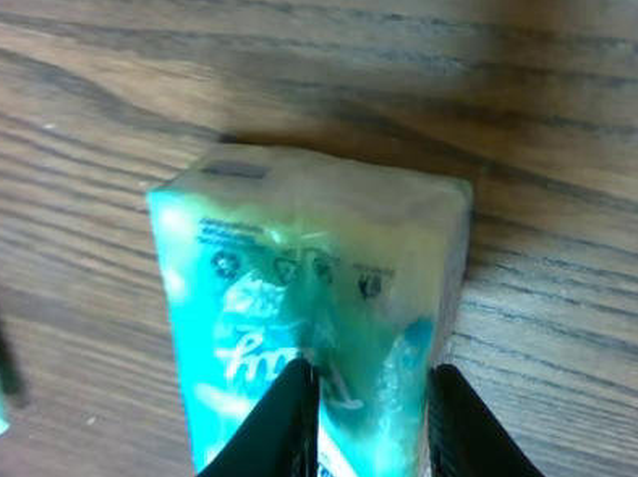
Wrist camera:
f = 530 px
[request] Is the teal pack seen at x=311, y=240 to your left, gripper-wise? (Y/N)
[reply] Y
